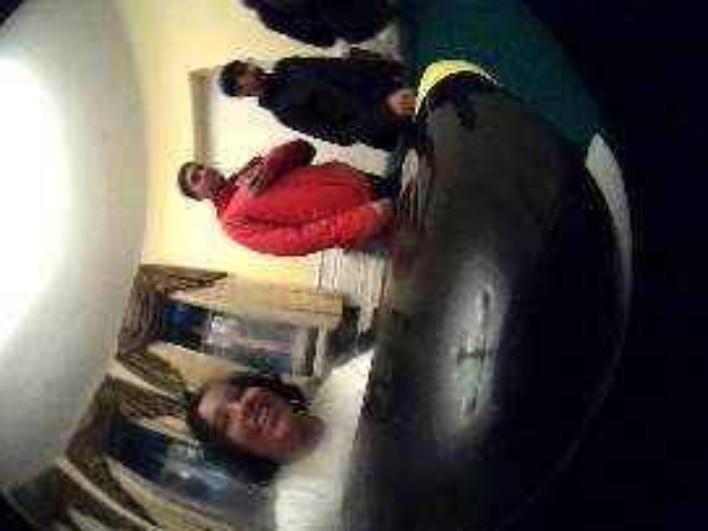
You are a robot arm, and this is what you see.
Q1. From the camera, how far is point [173, 357]?
1: 5933 mm 2: 911 mm 3: 3177 mm 4: 1702 mm
A1. 4: 1702 mm

Q2. how far away is point [314, 213] from the camera in this shot
1: 837 mm 2: 477 mm 3: 2574 mm 4: 1468 mm
A2. 1: 837 mm

Q3. Point [288, 205] nearer to the lens than point [267, 315]?
1: No 2: Yes
A3. 2: Yes

